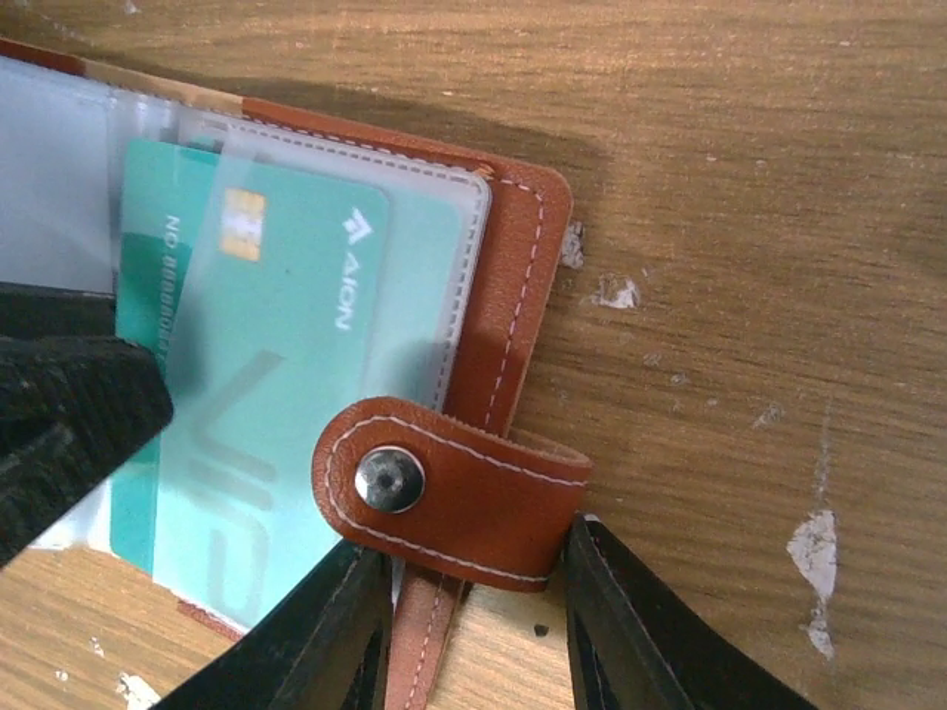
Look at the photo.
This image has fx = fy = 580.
(1) What's the lateral misalignment of the open card holder at (518, 283) relative to the jaws (centimetres)?
Solution: right by 0.6 centimeters
(2) What is the remaining forward travel for the fingers to reach the open card holder at (518, 283) (centimetres)?
Solution: 0.8 centimeters
(3) Operator here: in the gripper camera, should I jog up or down to aim at the open card holder at (518, 283)?
A) up
B) down
Solution: A
